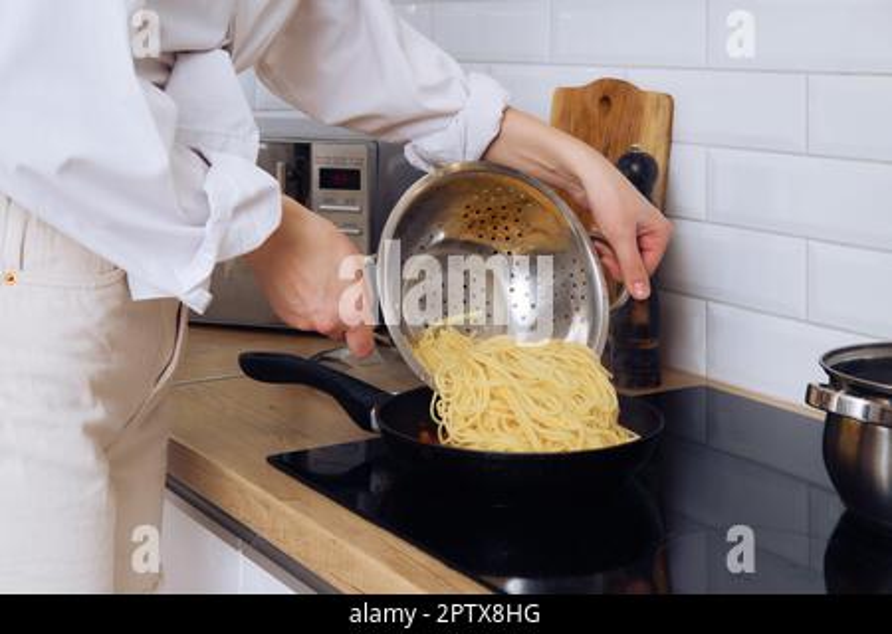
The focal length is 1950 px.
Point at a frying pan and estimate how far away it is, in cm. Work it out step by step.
Pixel: (466, 464)
Endpoints: (240, 365), (629, 476)
Apparent span = √((629 - 240)² + (476 - 365)²) = 405 px
Physical span ≈ 34.5 cm
Distance from the camera = focal length · physical span / apparent span = 1950 · 34.5 / 405 = 166.1 cm
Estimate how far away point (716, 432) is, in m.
1.927
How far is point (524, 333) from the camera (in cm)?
191.8
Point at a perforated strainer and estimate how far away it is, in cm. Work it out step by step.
Pixel: (484, 282)
Endpoints: (381, 240), (605, 284)
Apparent span = √((605 - 381)² + (284 - 240)²) = 228 px
Physical span ≈ 22.5 cm
Distance from the camera = focal length · physical span / apparent span = 1950 · 22.5 / 228 = 192.4 cm
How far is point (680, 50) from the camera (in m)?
2.081
